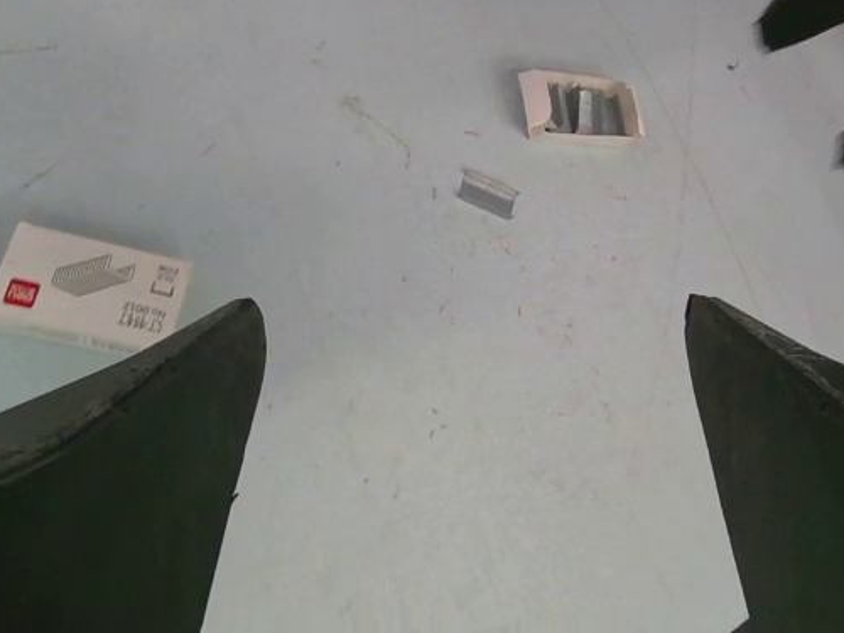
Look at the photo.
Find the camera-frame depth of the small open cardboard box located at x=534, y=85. 33.8 cm from the camera.
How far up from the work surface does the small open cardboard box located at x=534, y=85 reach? It's 1.8 cm tall.
